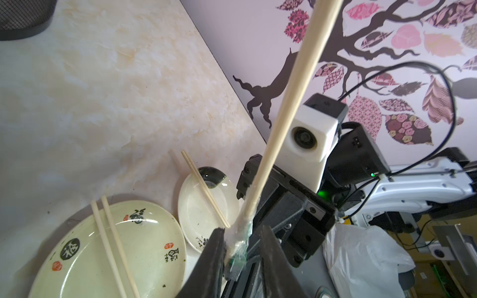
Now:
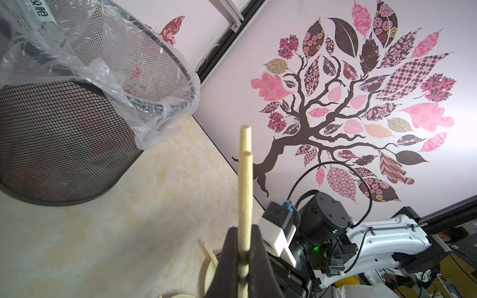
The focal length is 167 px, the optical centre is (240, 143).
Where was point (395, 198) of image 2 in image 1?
[427, 141]
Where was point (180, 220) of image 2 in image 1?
[152, 119]
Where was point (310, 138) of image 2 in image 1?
[339, 52]
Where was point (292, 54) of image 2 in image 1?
out of view
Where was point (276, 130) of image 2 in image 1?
[295, 39]
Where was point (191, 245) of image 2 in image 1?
[165, 151]
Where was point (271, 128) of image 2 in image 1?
[288, 35]
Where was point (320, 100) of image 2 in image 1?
out of view
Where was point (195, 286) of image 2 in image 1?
[167, 197]
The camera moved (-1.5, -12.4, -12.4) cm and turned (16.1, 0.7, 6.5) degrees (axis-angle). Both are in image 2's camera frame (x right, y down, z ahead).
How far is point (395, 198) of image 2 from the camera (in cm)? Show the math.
Match in image 1: (427, 141)
Lens distortion: small
Corrected for the turn = (427, 141) rotated by (-16.1, -0.7, -6.5) degrees = (427, 167)
Parallax in x = 427 − 395 = 32 px
Pixels from centre = 427 − 240 = 187 px
Depth = (focal length × move right − pixels from centre × move ahead) / parallax = (167 × (-1.5) − 187 × (-12.4)) / 32 = (-250.5 − (-2318.8)) / 32 = 2068.3 / 32 = 64.6 cm
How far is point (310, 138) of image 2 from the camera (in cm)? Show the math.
Match in image 1: (339, 52)
Lens distortion: small, but non-square pixels can throw off triangulation
Depth by eye ≈ 71.2 cm
